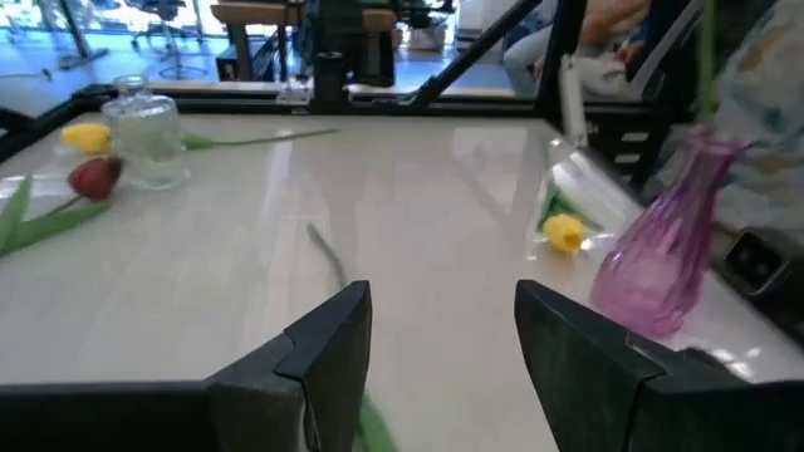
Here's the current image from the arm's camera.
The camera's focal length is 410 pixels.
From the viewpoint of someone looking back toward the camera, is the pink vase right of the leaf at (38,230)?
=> no
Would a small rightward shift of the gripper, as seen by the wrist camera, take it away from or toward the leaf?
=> away from
